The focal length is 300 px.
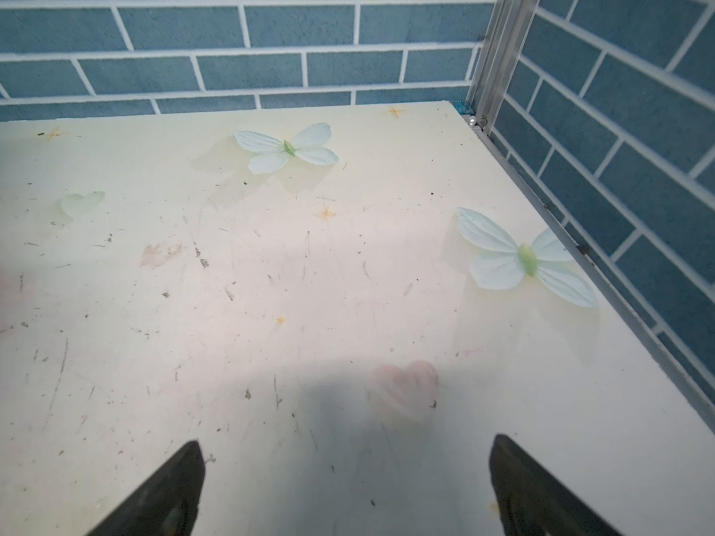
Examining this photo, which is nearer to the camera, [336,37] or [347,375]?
[347,375]

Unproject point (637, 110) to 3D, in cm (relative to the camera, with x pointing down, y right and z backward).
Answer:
(-12.1, 22.7, -26.3)

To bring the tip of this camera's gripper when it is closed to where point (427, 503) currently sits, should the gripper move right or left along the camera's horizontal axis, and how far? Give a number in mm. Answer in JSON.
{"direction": "right", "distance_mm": 37}

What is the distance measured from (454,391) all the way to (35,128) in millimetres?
472

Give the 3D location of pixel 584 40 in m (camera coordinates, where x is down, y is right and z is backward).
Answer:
(-0.201, 0.213, -0.305)

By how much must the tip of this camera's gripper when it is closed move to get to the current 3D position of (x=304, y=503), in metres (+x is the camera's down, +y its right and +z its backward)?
(0.044, -0.018, -0.037)

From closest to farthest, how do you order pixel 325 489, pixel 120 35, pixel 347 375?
pixel 325 489
pixel 347 375
pixel 120 35

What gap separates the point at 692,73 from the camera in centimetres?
22.8

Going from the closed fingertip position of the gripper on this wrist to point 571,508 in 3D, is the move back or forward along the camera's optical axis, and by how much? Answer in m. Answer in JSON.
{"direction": "back", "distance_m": 0.027}

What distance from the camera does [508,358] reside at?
7.23 inches

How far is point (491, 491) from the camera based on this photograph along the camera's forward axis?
0.139 meters

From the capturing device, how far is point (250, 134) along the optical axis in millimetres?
322

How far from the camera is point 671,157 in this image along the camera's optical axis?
0.242 meters

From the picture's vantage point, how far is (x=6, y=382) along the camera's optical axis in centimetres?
15.2

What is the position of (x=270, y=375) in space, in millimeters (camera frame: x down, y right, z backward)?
(56, -49, -164)

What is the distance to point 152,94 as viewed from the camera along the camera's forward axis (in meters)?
0.353

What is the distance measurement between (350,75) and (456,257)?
278 millimetres

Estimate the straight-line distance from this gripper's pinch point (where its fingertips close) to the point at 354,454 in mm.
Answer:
60

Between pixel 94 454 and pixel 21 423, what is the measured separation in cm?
4.5

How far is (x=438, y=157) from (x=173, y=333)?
0.912 ft

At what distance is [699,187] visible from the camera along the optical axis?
0.228 metres

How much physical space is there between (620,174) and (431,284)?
208 mm

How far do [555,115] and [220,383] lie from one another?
0.400 metres

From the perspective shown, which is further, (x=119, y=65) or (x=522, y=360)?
(x=119, y=65)

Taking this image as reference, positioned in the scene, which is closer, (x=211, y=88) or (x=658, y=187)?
(x=658, y=187)

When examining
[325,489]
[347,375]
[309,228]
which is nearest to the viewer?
[325,489]

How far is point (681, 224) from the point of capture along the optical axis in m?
0.239
